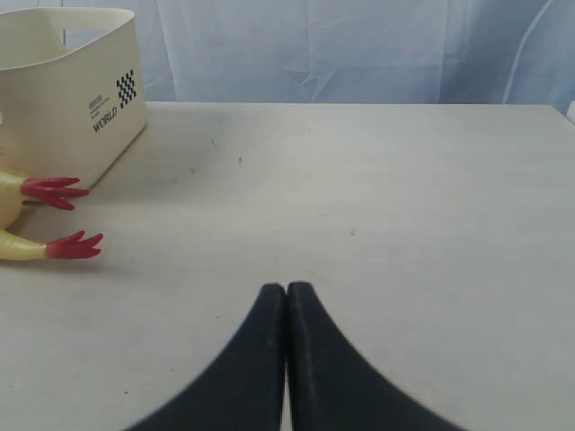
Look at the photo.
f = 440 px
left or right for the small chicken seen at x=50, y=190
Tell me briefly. The answer is left.
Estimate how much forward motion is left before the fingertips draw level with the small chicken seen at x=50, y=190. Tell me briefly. 23.7 centimeters along the approach axis.
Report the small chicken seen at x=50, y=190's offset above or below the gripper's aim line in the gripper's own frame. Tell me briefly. Shift 4.7 centimeters down.
